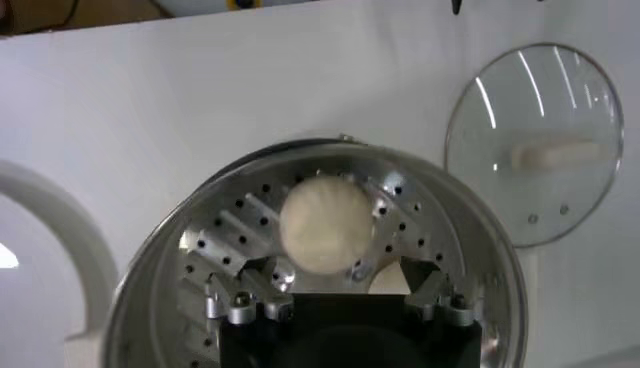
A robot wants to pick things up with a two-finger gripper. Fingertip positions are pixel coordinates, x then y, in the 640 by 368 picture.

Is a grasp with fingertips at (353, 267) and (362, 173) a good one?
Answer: No

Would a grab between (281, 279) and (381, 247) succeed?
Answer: No

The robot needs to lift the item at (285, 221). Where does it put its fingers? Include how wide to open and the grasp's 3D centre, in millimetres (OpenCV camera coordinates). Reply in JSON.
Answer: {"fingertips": [[272, 220], [375, 222]], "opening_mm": 84, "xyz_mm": [1, 29, 264]}

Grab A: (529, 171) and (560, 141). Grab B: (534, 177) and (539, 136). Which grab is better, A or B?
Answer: B

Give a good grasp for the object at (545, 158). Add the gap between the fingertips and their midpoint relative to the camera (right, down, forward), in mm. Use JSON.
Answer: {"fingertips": [[546, 137], [547, 174]], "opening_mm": 51, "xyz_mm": [299, -39, 436]}

